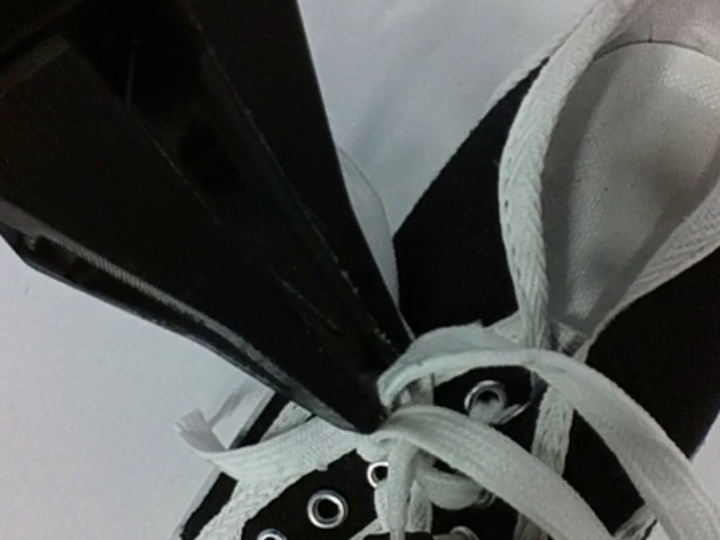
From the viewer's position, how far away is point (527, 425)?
0.085 m

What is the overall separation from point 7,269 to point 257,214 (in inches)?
8.98

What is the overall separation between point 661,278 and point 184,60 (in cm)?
7.6

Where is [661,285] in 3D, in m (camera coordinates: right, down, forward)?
(0.048, 0.002, 0.080)

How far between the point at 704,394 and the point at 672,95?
7.5cm

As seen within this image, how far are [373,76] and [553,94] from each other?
116 mm

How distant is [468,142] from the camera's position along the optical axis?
0.110m

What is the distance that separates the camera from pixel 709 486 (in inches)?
4.58

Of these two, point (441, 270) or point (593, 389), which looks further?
point (441, 270)

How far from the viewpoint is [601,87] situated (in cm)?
11.7

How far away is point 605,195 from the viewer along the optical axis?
11.7cm

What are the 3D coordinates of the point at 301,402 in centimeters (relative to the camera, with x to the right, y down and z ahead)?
(-1.1, 2.4, 9.7)

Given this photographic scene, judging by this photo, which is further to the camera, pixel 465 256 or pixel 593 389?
pixel 465 256

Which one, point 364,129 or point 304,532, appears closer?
point 304,532

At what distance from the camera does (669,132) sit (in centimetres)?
11.4

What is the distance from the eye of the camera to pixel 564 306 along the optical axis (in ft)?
0.372

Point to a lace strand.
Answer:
(433, 484)

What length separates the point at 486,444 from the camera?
3.17 inches
